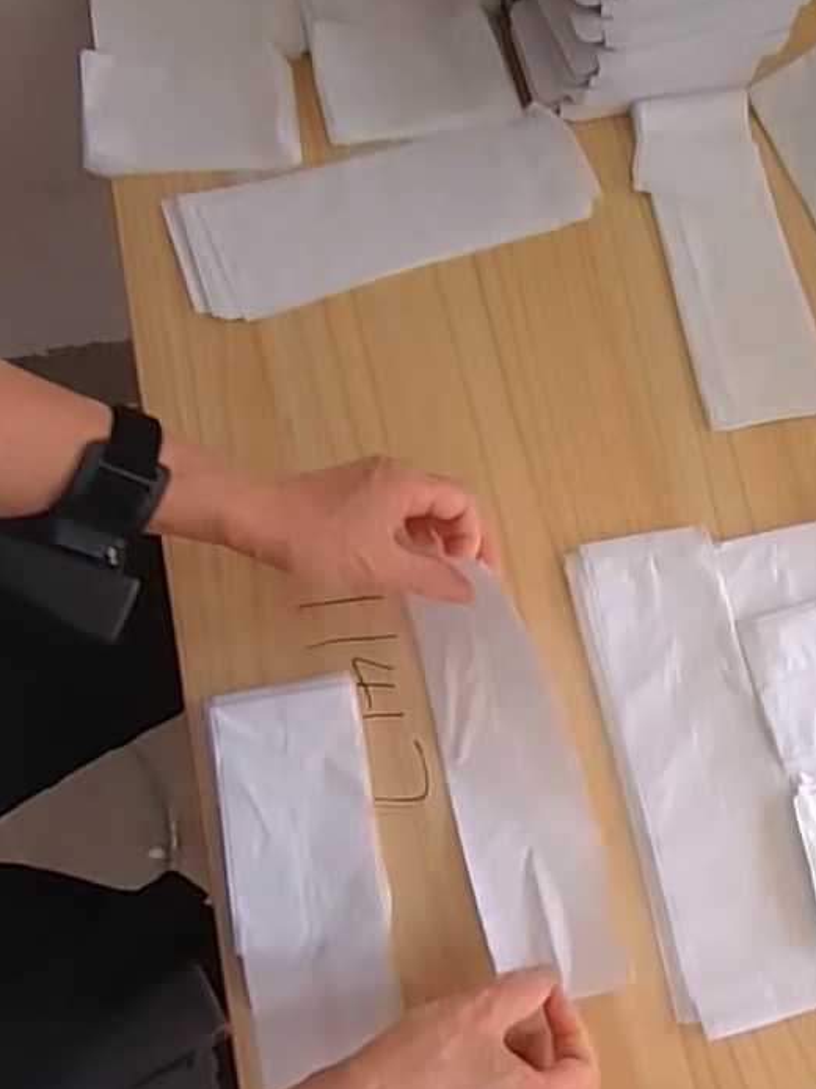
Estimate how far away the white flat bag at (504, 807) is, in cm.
47.7
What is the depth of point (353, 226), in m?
0.571
